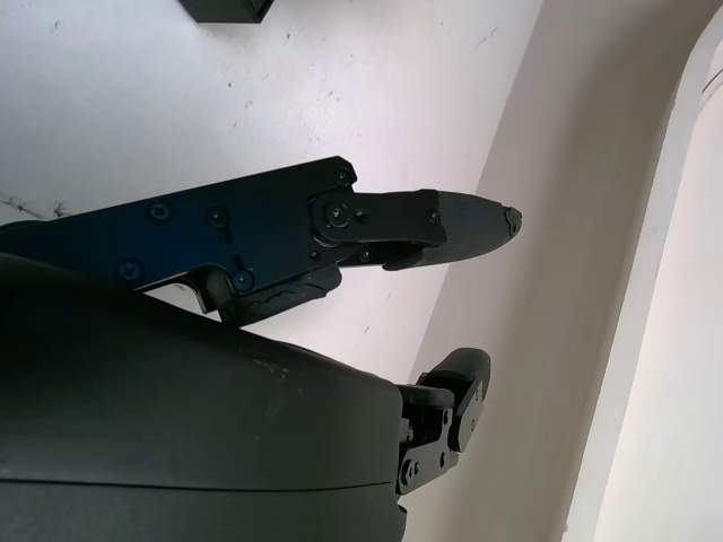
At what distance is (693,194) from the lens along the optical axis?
0.692m

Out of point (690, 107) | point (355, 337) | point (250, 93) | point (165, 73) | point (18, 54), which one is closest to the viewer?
point (18, 54)

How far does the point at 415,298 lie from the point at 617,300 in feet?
1.057

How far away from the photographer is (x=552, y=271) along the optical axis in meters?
0.756

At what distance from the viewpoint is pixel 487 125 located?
0.644 m

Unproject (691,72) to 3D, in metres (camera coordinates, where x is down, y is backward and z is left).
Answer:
(-0.293, -0.647, -0.471)

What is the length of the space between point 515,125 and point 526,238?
0.194 metres

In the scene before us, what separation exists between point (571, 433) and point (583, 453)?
0.103 m

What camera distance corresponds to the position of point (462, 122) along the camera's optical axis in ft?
1.785

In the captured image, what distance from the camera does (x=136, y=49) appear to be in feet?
0.581

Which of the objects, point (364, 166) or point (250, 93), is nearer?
point (250, 93)

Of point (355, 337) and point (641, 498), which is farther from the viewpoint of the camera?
point (641, 498)

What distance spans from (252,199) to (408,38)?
1.133 feet

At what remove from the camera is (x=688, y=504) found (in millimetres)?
667

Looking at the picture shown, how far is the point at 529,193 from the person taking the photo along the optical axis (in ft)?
2.540

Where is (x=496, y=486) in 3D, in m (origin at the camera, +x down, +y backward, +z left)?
(0.334, -0.689, -0.195)

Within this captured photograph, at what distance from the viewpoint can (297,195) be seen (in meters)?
0.087

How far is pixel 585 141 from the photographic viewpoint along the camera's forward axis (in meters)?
0.794

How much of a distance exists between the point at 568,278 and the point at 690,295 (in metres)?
0.178

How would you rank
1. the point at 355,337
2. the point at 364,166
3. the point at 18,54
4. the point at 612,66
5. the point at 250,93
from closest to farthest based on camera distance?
the point at 18,54, the point at 250,93, the point at 364,166, the point at 355,337, the point at 612,66

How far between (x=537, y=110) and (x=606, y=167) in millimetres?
157

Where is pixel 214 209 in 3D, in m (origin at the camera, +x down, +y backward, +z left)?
(-0.011, -0.079, 0.028)

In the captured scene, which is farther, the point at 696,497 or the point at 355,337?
the point at 696,497
